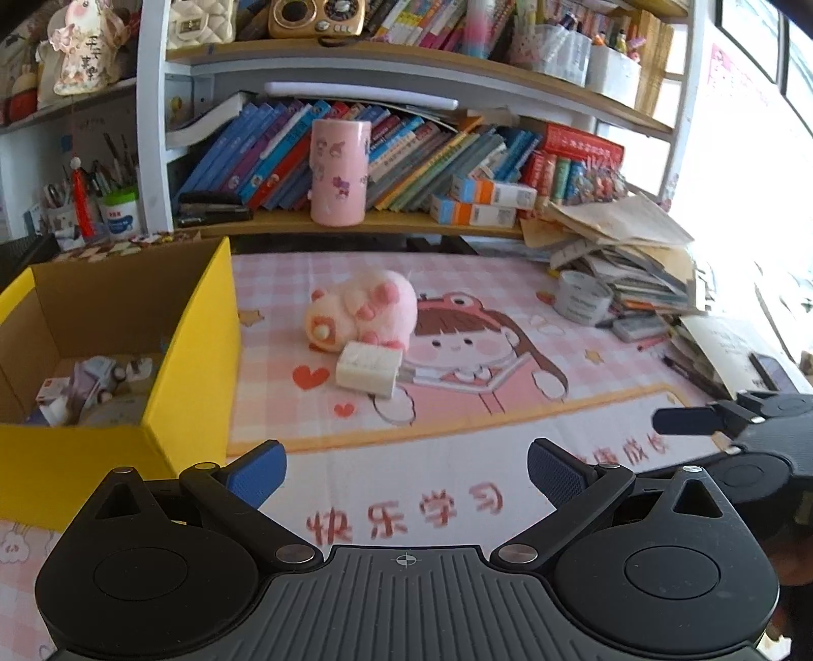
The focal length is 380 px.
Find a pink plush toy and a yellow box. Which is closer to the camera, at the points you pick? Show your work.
Pink plush toy: at (374, 308), depth ~ 33.7 cm
Yellow box: at (159, 292), depth ~ 29.0 cm
Comparison: 29.0 < 33.7
Closer to the camera: yellow box
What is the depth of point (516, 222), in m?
0.645
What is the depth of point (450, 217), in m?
0.608
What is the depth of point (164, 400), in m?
0.146
